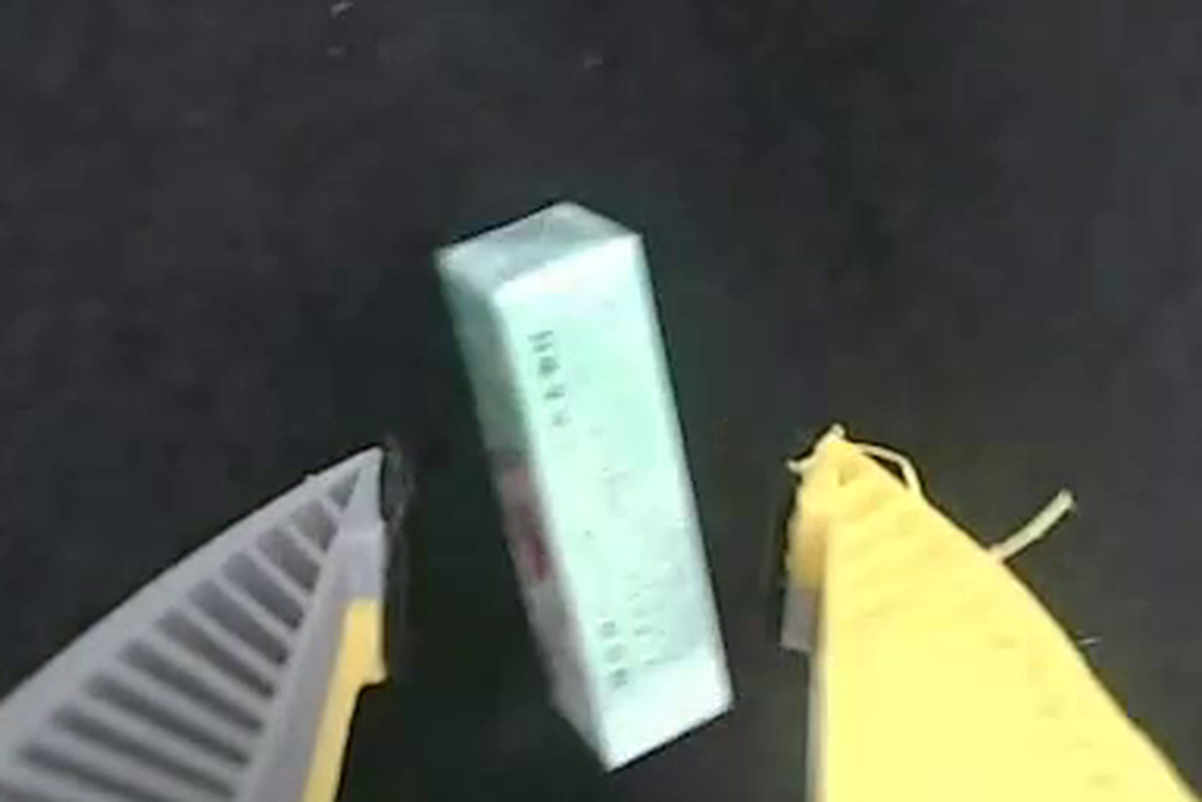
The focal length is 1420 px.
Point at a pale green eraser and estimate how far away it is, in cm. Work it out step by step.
Pixel: (588, 479)
Endpoints: (528, 215), (665, 744)
Apparent size = √((665 - 528)² + (744 - 215)²) = 546 px
Real size ≈ 6.4 cm
Depth = focal length × real size / apparent size = 1420 × 6.4 / 546 = 16.6 cm
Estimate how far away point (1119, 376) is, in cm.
21.5
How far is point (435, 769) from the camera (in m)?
0.18
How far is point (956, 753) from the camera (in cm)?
8.8
